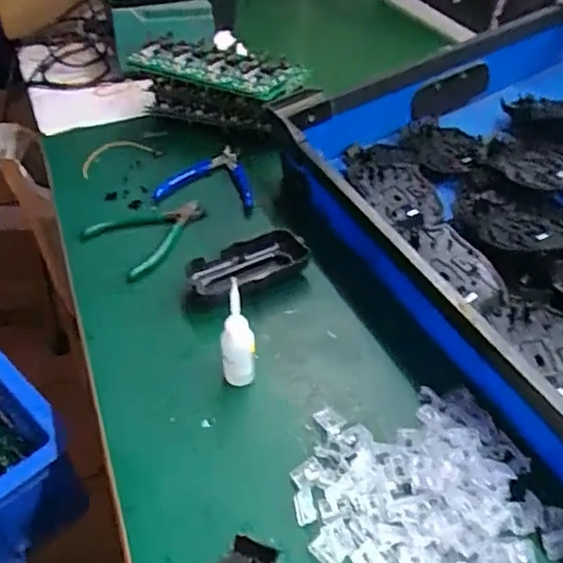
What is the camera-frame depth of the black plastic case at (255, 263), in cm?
53.6
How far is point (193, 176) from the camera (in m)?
0.652
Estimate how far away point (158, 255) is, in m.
0.592
